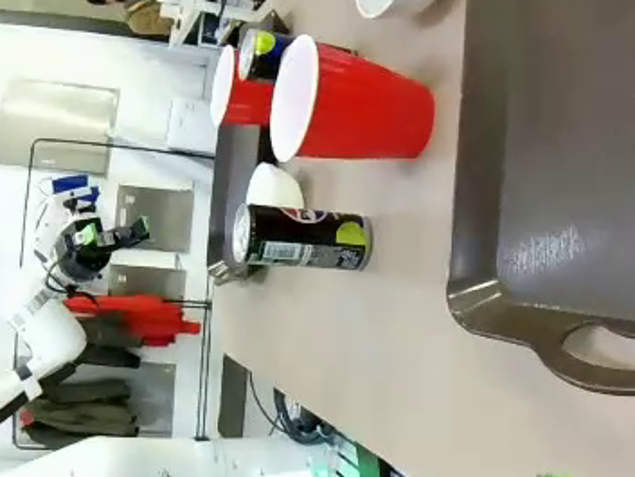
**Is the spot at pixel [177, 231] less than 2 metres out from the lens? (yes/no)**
no

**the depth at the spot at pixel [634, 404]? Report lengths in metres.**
0.28 metres

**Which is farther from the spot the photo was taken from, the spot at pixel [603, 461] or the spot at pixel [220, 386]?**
the spot at pixel [220, 386]

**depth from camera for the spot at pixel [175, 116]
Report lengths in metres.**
4.43 metres

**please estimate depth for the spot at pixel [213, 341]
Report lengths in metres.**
4.69 metres

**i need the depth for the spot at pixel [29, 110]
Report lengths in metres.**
4.10 metres

